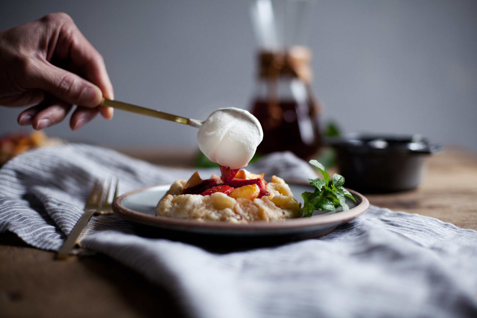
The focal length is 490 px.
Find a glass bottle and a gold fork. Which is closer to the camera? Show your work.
Glass bottle: pixel (286, 103), depth ≈ 68.3 cm
Gold fork: pixel (89, 211), depth ≈ 43.3 cm
Depths: 43.3 < 68.3
Closer: gold fork
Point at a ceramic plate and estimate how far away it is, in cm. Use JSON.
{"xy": [255, 229], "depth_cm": 33.4}
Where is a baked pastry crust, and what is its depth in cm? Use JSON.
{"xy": [230, 205], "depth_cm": 37.7}
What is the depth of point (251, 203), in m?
0.384
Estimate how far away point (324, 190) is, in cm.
40.4
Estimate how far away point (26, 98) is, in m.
0.543
